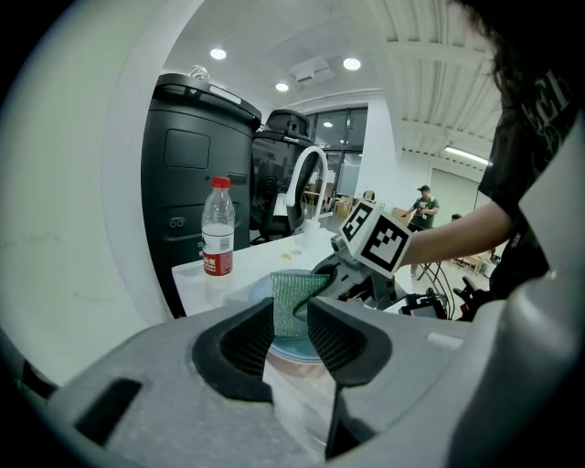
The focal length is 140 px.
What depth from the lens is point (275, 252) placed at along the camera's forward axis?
46.3 cm

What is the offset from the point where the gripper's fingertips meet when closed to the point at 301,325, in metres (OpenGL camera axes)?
(0.006, -0.099, -0.088)

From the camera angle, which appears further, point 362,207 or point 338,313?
point 362,207

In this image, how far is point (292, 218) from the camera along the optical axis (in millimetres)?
1029

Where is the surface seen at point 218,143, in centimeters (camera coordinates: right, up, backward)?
(-28.2, 33.7, -44.1)

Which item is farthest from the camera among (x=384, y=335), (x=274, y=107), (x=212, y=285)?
(x=274, y=107)

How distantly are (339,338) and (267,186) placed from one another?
980 mm

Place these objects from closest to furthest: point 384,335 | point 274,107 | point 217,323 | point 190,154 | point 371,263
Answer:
1. point 384,335
2. point 217,323
3. point 371,263
4. point 190,154
5. point 274,107

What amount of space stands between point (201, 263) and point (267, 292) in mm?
181

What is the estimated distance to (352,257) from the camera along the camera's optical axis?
0.174 metres

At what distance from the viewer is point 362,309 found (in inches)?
3.10

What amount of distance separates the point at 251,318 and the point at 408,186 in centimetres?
552.0

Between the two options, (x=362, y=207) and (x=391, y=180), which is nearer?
(x=362, y=207)

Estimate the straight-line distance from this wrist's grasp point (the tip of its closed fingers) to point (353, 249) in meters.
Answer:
0.080

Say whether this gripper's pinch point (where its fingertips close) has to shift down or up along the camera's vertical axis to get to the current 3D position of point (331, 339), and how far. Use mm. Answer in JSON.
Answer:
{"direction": "down", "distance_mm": 18}

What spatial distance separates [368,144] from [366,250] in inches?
227.51

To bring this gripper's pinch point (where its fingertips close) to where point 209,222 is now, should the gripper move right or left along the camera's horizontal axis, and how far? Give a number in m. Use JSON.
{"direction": "left", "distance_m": 0.154}

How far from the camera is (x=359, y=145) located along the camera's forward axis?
183.74 inches

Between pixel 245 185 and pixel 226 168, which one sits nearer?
pixel 226 168

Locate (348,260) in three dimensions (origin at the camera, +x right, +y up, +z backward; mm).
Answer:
(76, -40, -177)

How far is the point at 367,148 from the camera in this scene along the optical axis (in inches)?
165.73

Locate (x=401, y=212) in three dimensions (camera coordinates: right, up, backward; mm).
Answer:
(3644, 637, -3884)

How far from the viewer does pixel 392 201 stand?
13.413ft

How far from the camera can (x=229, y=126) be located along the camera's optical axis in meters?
0.449

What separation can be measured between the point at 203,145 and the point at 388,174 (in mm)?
5365

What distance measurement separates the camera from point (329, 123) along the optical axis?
523.9cm

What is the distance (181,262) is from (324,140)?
697.1 centimetres
